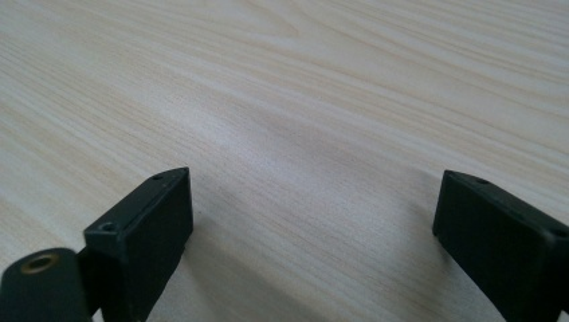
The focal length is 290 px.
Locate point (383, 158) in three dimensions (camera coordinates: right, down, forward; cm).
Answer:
(4.0, -0.1, 11.7)

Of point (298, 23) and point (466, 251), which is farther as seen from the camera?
point (298, 23)

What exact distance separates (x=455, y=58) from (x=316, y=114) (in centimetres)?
7.9

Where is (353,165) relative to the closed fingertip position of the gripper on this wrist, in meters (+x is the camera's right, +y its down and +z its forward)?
(0.019, -0.005, 0.004)

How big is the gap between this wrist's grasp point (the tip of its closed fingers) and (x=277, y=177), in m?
0.012

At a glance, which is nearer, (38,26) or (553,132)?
(553,132)

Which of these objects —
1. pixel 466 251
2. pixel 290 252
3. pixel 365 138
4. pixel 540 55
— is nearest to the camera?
pixel 466 251

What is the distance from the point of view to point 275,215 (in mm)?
107

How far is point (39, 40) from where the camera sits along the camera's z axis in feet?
0.489

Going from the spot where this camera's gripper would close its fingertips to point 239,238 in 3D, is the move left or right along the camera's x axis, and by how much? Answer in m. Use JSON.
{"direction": "left", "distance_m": 0.024}

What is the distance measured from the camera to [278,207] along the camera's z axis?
0.108 meters

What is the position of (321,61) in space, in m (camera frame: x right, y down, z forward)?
(0.018, -0.049, 0.142)

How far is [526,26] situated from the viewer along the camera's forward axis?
6.06 inches

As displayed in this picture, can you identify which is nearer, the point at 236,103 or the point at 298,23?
the point at 236,103

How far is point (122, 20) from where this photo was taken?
0.512ft

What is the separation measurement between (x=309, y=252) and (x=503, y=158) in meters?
0.089

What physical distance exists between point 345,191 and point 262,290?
1.82 inches

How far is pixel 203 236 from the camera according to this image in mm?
103

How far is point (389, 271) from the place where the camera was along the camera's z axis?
3.84 inches

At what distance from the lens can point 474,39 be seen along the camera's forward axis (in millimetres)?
149

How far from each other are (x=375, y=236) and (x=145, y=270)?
0.245ft

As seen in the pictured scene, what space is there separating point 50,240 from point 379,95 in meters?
0.141

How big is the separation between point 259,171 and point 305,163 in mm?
18

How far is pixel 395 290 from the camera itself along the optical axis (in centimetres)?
9.5

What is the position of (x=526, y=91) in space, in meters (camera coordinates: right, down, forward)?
(0.112, -0.032, 0.133)

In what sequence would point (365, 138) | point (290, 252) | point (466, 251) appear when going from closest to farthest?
point (466, 251)
point (290, 252)
point (365, 138)

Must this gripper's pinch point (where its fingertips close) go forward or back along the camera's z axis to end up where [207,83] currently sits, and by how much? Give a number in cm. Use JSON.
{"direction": "forward", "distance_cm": 2.3}
